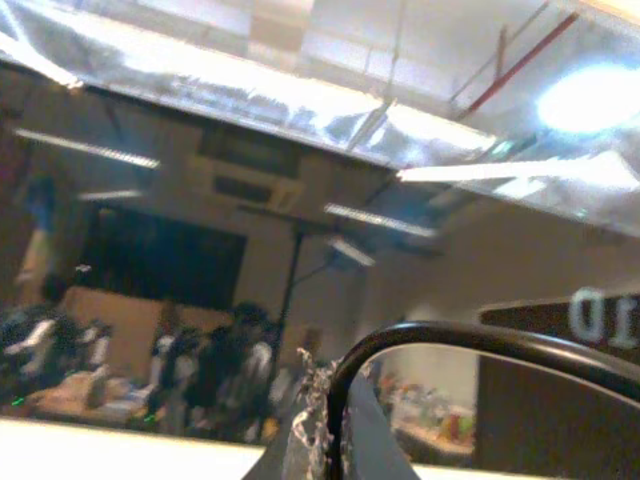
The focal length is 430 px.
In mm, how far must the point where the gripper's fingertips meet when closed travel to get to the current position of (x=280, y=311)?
528

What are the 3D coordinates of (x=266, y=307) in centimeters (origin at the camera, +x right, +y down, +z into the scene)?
(-7.5, 9.4, 61.3)

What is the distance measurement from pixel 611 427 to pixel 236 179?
73.5 centimetres

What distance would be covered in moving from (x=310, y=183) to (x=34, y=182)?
0.372m

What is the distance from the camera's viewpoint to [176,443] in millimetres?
555

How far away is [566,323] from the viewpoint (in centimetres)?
69.5

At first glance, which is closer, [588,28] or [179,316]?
[179,316]

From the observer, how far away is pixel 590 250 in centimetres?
72.3

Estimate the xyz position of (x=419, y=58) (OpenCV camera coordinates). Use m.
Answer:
(0.182, -0.332, 0.779)

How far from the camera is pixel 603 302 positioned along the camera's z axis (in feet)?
2.341

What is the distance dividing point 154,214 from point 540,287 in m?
0.610

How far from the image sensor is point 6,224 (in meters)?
0.583

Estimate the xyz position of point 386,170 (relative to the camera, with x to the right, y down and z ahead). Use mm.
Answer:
(106, -111, 685)

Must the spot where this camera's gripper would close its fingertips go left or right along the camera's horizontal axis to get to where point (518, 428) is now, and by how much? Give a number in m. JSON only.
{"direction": "right", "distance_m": 0.310}

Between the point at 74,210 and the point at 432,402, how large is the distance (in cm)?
58.0

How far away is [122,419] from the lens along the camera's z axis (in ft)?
1.841

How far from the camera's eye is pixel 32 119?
612mm

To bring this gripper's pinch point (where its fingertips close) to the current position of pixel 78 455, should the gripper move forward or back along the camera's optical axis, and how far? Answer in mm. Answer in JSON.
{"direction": "forward", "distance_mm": 402}

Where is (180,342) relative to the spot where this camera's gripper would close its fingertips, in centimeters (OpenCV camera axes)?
(-18.9, 10.2, 49.2)

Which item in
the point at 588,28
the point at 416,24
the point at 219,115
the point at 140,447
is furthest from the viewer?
the point at 588,28

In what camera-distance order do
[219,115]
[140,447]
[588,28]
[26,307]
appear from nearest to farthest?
[140,447] → [26,307] → [219,115] → [588,28]

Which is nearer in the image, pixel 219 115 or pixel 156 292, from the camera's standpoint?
pixel 156 292

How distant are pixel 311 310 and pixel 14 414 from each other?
385 millimetres

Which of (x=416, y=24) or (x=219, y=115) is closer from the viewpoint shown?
(x=219, y=115)

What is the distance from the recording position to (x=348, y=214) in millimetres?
662

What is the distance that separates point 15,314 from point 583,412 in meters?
0.855

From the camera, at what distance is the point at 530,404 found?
67.7 centimetres
